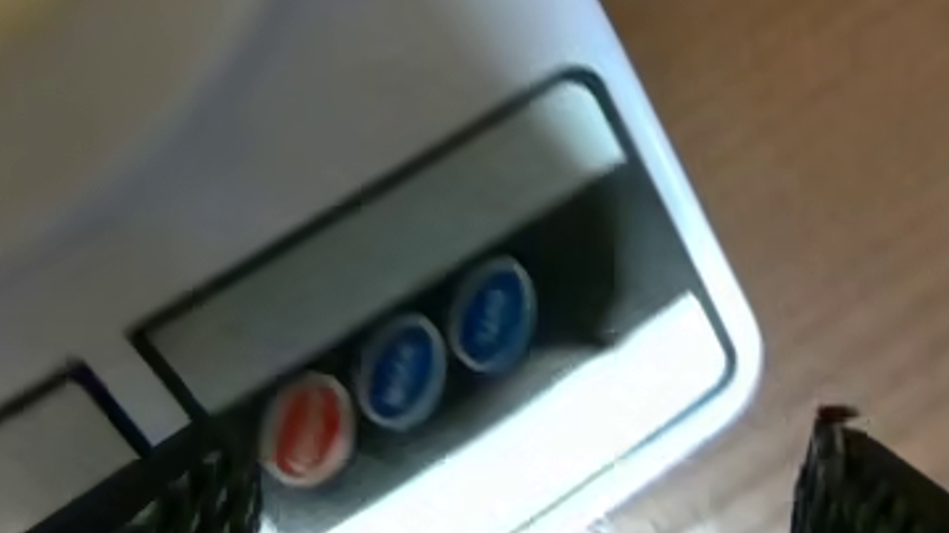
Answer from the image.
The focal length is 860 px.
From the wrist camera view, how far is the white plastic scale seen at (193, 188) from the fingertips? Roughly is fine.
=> 5 centimeters away.
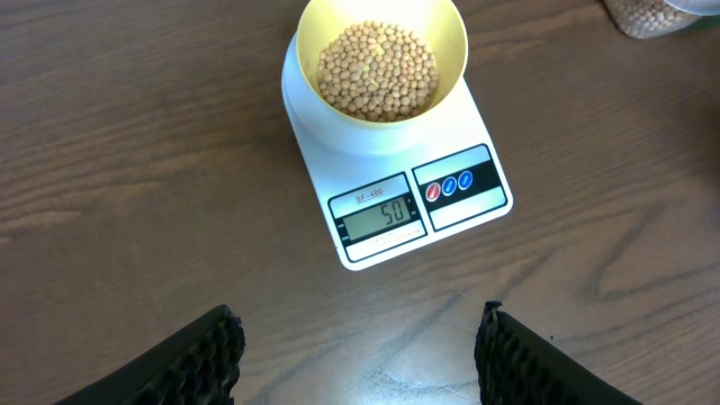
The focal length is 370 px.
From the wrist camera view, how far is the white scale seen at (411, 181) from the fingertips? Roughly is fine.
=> 21 centimeters away.
